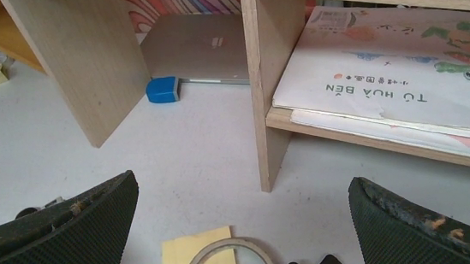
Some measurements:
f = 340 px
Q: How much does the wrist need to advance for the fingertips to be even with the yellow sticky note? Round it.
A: approx. 6 cm
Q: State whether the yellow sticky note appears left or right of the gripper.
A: left
